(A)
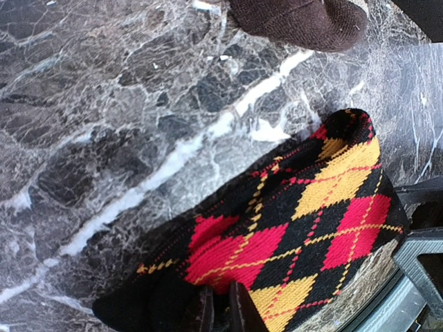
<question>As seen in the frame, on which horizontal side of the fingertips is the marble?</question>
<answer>left</answer>
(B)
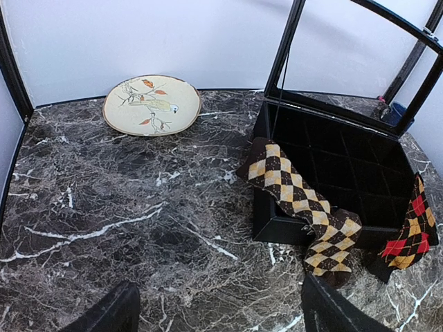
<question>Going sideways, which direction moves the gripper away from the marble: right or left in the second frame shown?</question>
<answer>right</answer>
